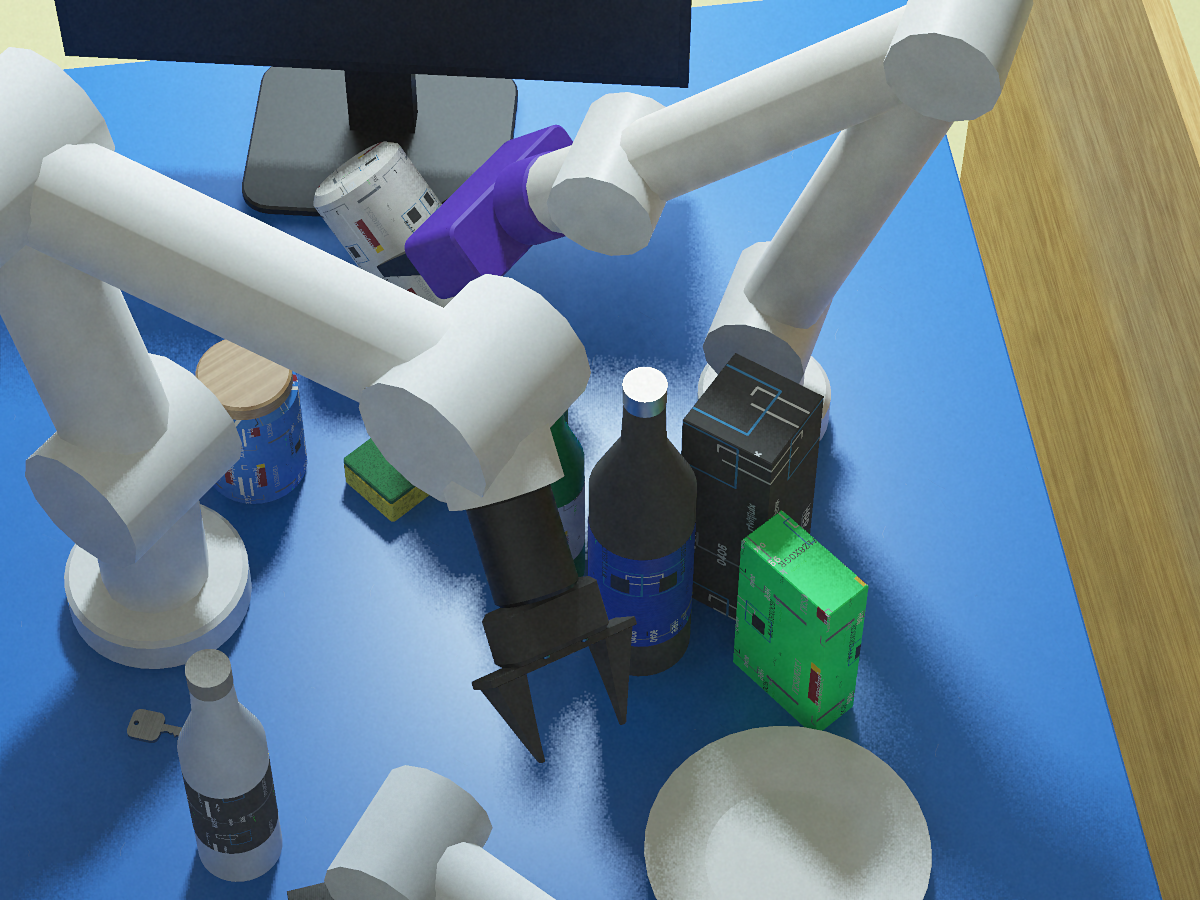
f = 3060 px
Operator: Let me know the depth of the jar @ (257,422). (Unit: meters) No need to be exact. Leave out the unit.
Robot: 2.3
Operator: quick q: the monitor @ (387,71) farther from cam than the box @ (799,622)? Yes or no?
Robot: yes
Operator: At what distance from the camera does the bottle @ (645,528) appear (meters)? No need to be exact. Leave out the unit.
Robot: 2.1
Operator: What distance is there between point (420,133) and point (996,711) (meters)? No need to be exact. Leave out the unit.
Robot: 0.7
